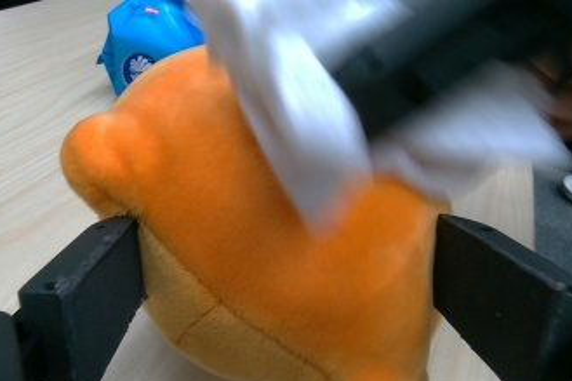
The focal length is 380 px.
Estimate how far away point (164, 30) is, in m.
0.276
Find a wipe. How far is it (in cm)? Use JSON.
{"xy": [279, 40], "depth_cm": 6.3}
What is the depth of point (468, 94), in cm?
7.7
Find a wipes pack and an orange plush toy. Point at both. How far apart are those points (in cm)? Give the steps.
Wipes pack: pixel (153, 25), depth ≈ 27.7 cm
Orange plush toy: pixel (291, 307), depth ≈ 7.9 cm
Offset in the image plane ≈ 17.6 cm
Depth offset = 27.7 - 7.9 = 19.8 cm
Straight-line distance = sqrt(offset in the image plane^2 + depth offset^2) = sqrt(17.6^2 + 19.8^2) = 26.5 cm
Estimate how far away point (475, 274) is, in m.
0.080
